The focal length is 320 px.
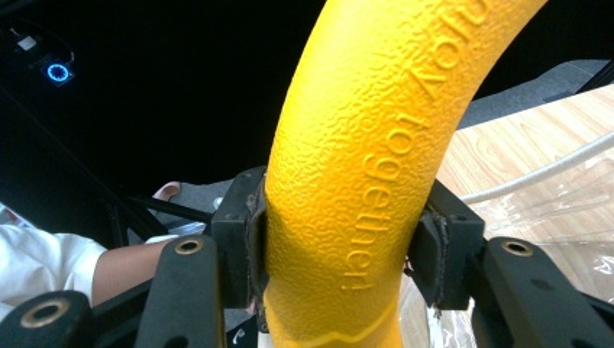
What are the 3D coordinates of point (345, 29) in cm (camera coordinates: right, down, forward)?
(0.8, -2.9, 6.4)

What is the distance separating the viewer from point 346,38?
6.4 cm

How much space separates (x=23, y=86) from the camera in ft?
3.361

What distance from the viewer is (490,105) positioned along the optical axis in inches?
56.28

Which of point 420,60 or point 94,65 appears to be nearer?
point 420,60

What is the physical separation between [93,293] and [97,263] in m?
0.040

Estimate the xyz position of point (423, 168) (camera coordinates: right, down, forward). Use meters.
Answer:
(0.026, -0.001, 0.071)

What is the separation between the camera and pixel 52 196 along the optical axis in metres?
1.110

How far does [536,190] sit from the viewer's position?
36.2 cm

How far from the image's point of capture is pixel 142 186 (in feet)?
4.972

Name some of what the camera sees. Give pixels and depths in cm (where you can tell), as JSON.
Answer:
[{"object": "bag", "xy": [549, 210], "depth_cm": 33.9}, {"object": "worktop", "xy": [500, 145], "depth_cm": 44.0}, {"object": "ring", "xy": [362, 180]}]

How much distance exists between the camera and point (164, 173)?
4.946ft

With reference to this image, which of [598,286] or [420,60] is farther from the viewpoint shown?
[598,286]

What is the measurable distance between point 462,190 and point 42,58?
132.8cm

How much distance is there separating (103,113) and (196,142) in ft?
1.209

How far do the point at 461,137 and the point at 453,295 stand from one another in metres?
0.459

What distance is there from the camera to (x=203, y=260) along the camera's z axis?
6.6 centimetres

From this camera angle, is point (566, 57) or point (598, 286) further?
point (566, 57)
